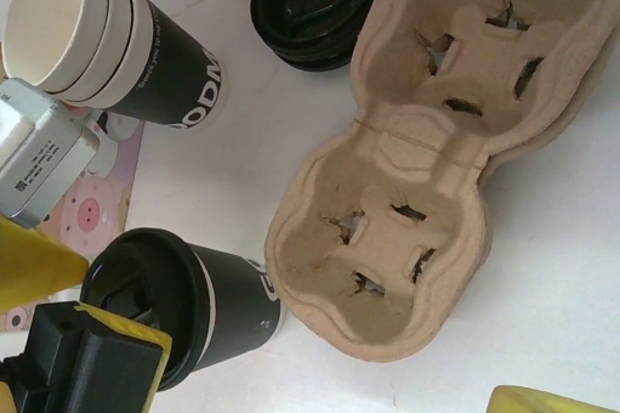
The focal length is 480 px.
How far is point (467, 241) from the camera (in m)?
0.210
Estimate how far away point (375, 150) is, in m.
0.242
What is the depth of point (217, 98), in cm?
36.8
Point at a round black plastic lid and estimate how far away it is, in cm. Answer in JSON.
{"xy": [131, 279], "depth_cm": 24.2}
